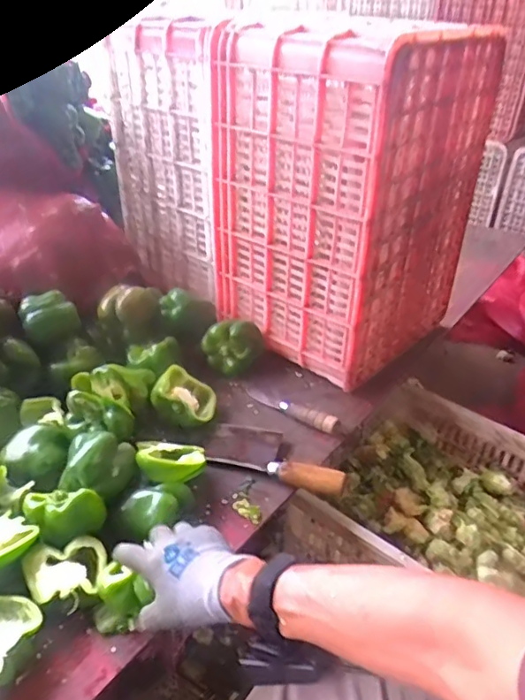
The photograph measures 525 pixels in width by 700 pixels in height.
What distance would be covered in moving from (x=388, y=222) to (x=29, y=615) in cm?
65.5

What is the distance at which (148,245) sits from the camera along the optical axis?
113.1cm

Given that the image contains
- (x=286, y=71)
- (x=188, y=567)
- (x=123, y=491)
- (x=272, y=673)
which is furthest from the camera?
(x=286, y=71)

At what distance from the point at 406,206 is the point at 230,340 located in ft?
1.129

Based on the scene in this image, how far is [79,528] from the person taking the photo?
60.1 cm

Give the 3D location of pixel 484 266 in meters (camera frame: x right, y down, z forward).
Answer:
(0.533, -0.200, 1.319)

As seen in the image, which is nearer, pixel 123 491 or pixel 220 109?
pixel 123 491

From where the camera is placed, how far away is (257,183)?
2.787 ft

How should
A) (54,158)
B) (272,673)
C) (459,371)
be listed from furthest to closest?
(459,371)
(54,158)
(272,673)

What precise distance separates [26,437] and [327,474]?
0.390m

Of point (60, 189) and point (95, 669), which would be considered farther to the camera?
point (60, 189)

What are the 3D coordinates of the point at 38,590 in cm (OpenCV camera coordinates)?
(-22.2, 23.9, 54.6)

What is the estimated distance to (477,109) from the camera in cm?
91.9

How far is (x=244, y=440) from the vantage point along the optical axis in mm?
781

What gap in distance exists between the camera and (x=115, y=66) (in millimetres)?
1024

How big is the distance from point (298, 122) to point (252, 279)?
263mm

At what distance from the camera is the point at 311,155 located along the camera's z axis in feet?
2.544

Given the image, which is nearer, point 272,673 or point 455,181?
point 272,673

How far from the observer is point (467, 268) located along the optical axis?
1324 millimetres

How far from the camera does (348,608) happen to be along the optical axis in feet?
1.338

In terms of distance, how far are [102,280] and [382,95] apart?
562 millimetres

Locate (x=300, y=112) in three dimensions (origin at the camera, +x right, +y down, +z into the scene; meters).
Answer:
(0.053, -0.329, 0.763)

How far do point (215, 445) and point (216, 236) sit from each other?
370mm
